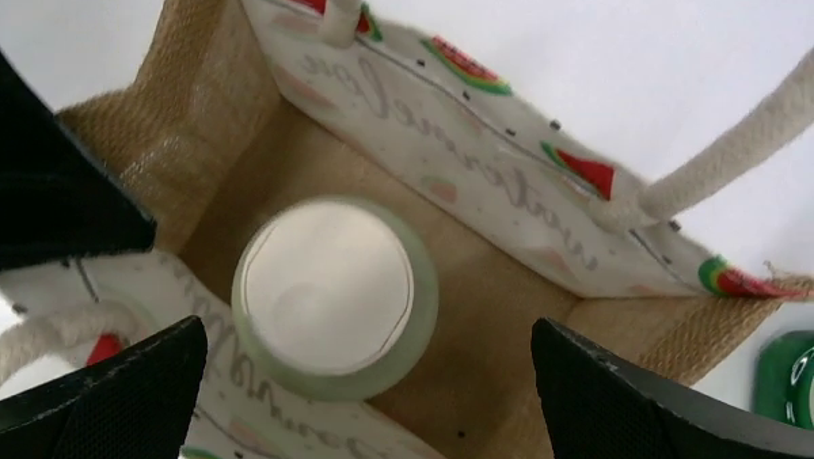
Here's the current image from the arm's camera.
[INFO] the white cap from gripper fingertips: 0.017 meters
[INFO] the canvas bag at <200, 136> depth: 0.193 meters
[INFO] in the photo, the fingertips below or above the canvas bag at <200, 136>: Below
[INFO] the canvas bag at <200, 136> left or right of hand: Left
